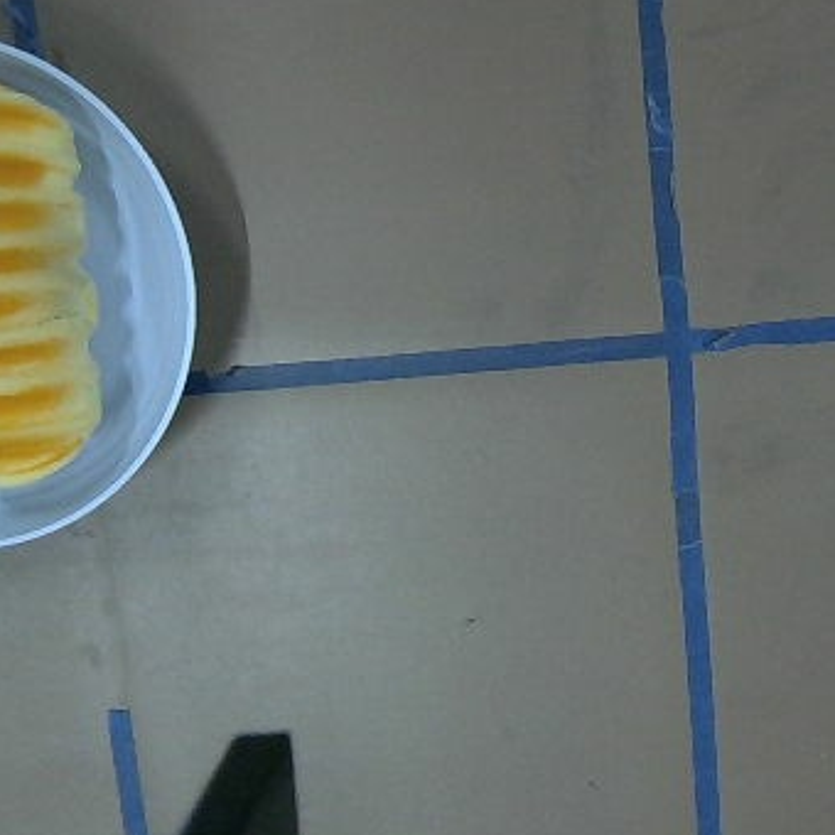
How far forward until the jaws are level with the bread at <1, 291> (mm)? 261
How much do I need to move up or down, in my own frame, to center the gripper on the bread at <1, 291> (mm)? 47 up
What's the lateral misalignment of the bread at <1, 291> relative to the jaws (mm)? 212 left
